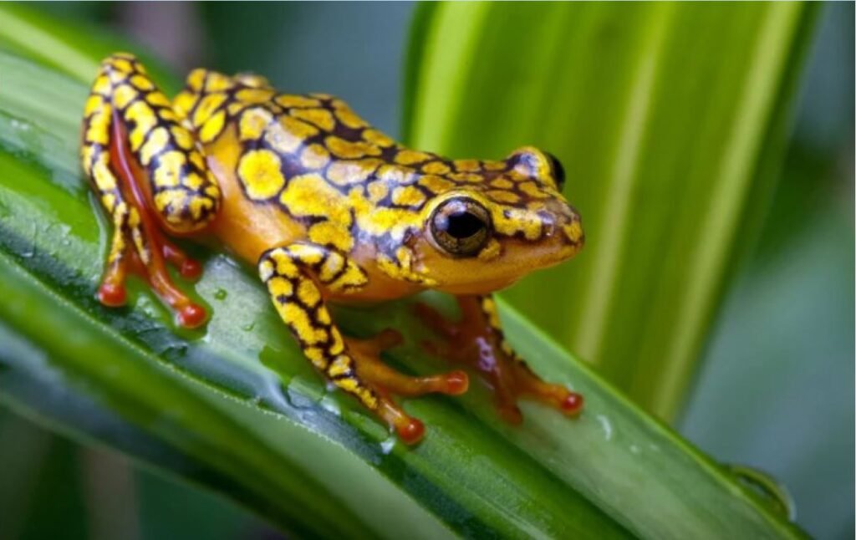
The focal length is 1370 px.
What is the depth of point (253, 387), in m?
0.06
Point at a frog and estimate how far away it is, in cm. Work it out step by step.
Pixel: (323, 224)
Opposite edges: (84, 132), (580, 395)
Span in pixels = sqrt((580 - 84)^2 + (395 - 132)^2) = 561 px
Physical span: about 2.6 cm
Depth = focal length * physical span / span in pixels = 1370 * 2.6 / 561 = 6.3 cm
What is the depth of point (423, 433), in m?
0.06
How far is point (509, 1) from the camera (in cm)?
6.7
